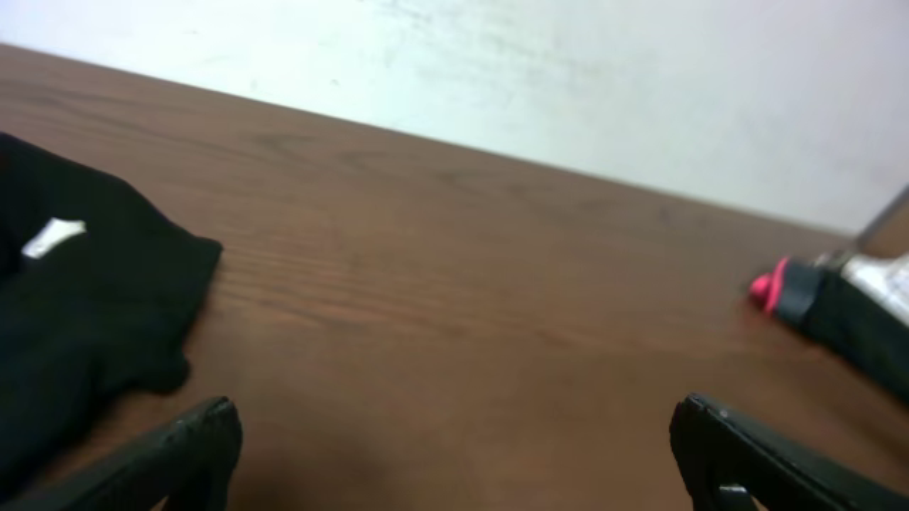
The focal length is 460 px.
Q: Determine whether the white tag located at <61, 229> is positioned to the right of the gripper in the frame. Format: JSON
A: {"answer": false}
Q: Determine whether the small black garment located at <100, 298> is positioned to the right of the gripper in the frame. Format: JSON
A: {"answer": false}
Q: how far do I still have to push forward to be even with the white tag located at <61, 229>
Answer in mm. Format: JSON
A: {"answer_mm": 177}
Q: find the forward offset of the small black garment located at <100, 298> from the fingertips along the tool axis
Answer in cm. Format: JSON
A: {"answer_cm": 12.6}
